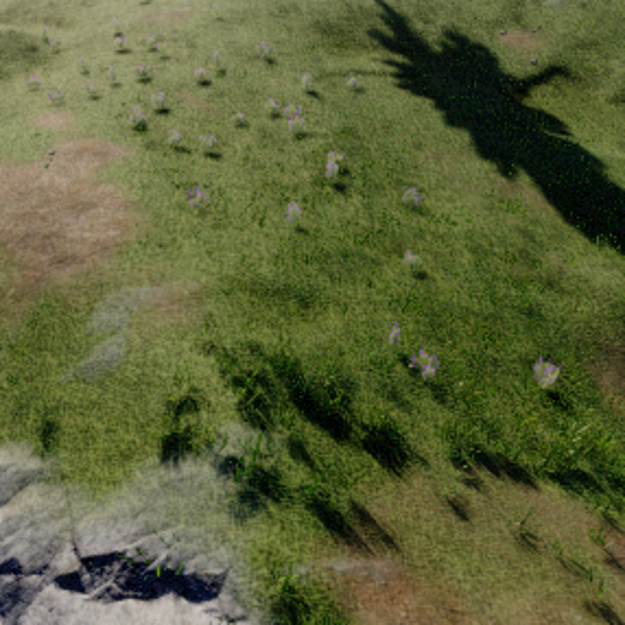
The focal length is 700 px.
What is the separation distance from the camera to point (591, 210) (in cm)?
2486

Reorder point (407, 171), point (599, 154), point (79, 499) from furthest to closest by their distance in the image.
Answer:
1. point (599, 154)
2. point (407, 171)
3. point (79, 499)

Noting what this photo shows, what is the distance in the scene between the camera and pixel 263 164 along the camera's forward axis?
23.6 meters

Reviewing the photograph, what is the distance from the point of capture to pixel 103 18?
32.6m

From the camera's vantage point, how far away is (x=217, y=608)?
1135 cm

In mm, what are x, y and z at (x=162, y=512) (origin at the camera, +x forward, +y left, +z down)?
(12696, 2703, 3425)

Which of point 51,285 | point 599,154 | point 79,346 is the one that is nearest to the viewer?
point 79,346

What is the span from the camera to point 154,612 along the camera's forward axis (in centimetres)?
1153

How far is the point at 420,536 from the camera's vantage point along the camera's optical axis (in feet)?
46.0

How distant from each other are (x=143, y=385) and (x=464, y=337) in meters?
8.88

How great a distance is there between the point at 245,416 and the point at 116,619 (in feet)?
13.7

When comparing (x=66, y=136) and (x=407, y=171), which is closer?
(x=66, y=136)

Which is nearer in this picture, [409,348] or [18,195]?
[409,348]

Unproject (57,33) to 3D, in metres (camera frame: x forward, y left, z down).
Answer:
(32.50, 12.96, -14.23)

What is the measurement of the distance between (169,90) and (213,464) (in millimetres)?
18311

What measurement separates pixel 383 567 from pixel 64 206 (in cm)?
1258

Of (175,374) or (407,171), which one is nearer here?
(175,374)

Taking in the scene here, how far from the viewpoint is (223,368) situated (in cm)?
1502

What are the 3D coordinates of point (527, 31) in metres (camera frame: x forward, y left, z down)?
(32.43, -9.56, -12.85)

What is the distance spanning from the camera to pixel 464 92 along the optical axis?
2925 centimetres

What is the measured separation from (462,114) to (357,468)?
17.8 metres

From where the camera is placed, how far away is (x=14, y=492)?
14.1 m

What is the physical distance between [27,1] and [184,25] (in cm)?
1108
